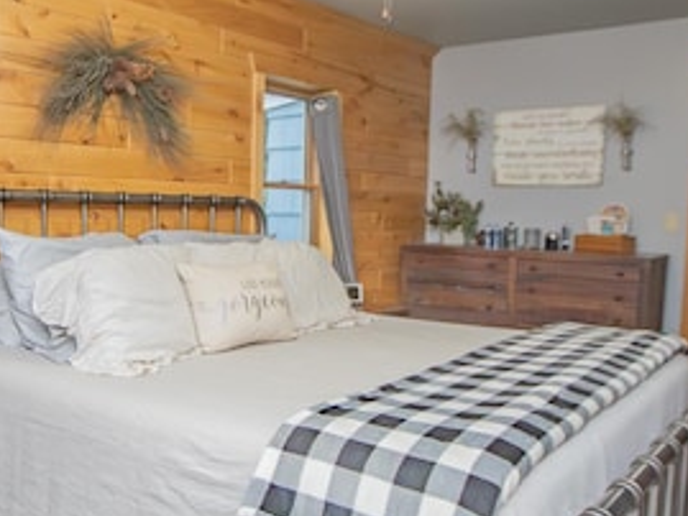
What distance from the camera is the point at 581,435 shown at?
5.65ft

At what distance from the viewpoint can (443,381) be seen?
1946 millimetres

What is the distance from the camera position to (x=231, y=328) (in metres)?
2.46

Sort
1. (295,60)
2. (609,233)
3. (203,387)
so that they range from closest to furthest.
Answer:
(203,387)
(295,60)
(609,233)

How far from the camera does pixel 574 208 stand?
500cm

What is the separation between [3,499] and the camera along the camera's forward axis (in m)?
2.01

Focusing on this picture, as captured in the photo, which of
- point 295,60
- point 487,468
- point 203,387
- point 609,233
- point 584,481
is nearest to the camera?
point 487,468

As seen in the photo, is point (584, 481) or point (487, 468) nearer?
point (487, 468)

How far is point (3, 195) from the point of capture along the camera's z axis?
2.54 metres

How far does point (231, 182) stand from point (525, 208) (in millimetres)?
2285

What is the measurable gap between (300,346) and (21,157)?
1284mm

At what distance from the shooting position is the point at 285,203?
428cm

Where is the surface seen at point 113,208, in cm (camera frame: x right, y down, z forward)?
(-99, -21, 302)

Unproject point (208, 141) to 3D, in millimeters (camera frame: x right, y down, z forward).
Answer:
(-671, -562, 3478)

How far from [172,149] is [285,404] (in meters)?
1.82

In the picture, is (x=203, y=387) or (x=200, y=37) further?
(x=200, y=37)

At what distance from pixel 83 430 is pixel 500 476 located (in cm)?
107

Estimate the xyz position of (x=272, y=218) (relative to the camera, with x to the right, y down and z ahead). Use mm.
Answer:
(-436, -229, 4208)

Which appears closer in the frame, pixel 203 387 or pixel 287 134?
pixel 203 387

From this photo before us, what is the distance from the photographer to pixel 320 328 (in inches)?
117

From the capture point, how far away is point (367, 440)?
1.44 meters

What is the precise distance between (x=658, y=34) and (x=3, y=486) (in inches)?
171

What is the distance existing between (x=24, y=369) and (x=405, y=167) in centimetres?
343
